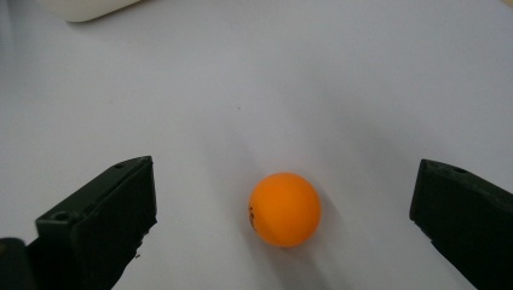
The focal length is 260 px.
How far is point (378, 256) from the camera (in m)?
0.15
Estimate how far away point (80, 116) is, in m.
0.20
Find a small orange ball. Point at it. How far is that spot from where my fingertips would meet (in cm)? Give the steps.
Where the fingertips would meet: at (276, 160), depth ≈ 11.2 cm
Small orange ball: at (284, 210), depth ≈ 12.9 cm
Ahead = object depth − fingertip depth = 12.9 − 11.2 = 1.7 cm
Right of the fingertips ≈ 0.5 cm
Down from the fingertips ≈ 2.6 cm
Distance = √(ahead² + right² + down²) = √(1.7² + 0.5² + 2.6²) = 3.1 cm
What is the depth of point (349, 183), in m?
0.17
